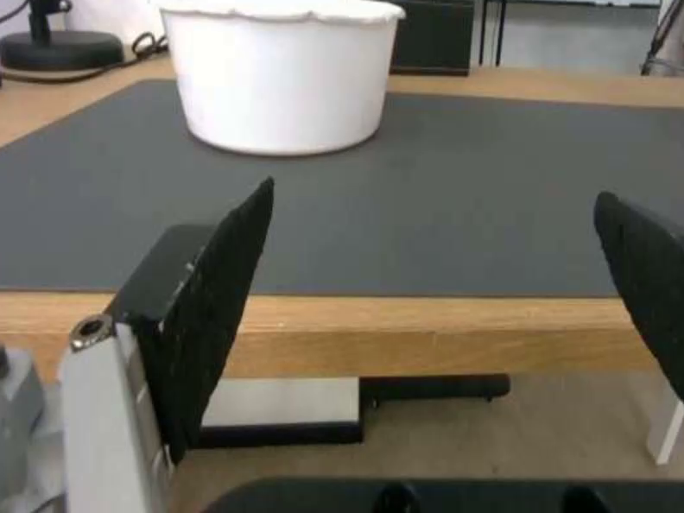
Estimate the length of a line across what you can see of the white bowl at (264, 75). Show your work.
True size ≈ 18.6 cm
Edges: (176, 74), (386, 78)
Apparent size = sqrt((386 - 176)^2 + (78 - 74)^2) = 210 px
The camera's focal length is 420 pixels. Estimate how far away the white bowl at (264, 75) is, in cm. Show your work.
Depth = focal length * true size / apparent size = 420 * 18.6 / 210 = 37.2 cm
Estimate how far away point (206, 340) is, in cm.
9.5
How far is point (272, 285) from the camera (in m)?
0.234
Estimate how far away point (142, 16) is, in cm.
76.4
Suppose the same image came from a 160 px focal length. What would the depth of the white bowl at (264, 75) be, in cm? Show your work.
Depth = focal length * true size / apparent size = 160 * 18.6 / 210 = 14.2 cm
